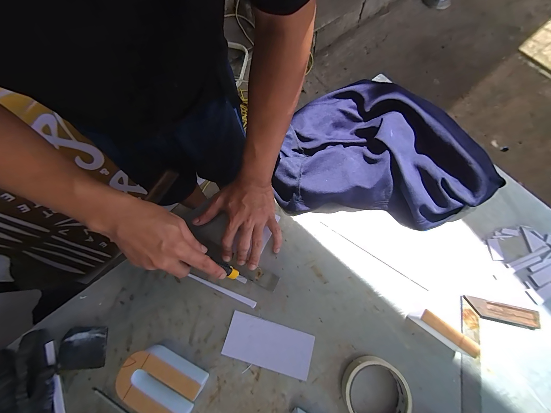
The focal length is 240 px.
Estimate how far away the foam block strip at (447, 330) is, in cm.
35.0
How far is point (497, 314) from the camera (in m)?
0.367
